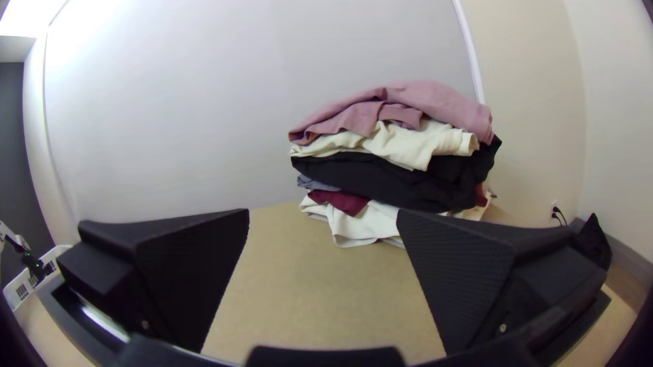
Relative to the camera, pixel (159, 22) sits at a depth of 52.0 centimeters.
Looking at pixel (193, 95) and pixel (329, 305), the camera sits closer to pixel (329, 305).
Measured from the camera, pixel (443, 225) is 6.7 centimeters away.
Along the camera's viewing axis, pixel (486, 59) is 57.7 centimeters out.
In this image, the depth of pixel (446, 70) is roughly 60.9 centimeters.
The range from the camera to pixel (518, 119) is 62.3 centimeters.
